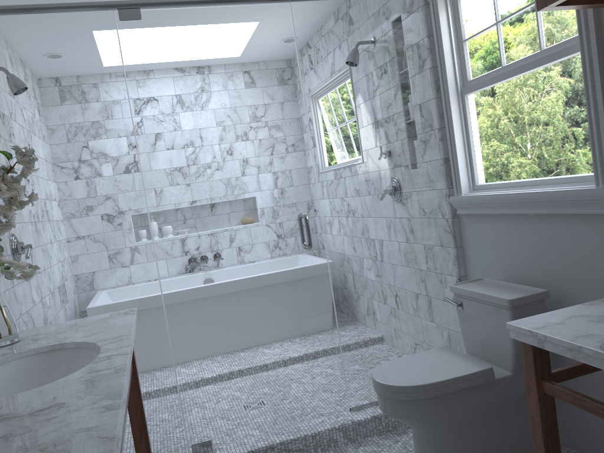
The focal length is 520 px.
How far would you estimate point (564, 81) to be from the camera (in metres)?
12.7

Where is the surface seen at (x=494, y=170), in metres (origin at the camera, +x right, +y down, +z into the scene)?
(5.04, -1.46, 13.69)

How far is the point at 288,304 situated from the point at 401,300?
1.21m

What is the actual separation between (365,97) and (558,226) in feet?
15.1

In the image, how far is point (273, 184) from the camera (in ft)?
22.7

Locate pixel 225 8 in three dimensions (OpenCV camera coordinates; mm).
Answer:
(-961, -2741, 6578)

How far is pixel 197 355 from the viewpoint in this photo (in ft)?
17.6

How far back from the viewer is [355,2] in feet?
22.7

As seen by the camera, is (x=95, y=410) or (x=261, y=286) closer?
(x=95, y=410)

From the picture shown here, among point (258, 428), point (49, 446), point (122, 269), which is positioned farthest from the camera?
point (122, 269)

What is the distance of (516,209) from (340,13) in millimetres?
5499

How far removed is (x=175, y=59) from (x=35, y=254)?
131 inches

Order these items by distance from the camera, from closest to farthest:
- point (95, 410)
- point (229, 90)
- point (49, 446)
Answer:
1. point (49, 446)
2. point (95, 410)
3. point (229, 90)

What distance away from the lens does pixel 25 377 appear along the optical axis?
1748 mm

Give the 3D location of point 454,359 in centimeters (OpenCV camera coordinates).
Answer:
(66, 57, 226)

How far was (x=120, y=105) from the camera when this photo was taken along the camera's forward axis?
699 cm

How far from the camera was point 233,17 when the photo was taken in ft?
22.0

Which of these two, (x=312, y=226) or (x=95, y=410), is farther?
(x=312, y=226)

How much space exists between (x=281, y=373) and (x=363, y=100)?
3431 mm

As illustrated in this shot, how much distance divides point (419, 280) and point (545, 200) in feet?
11.1

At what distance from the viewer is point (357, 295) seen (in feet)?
19.8

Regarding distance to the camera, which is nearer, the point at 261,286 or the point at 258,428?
the point at 258,428

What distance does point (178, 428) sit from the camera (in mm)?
4377
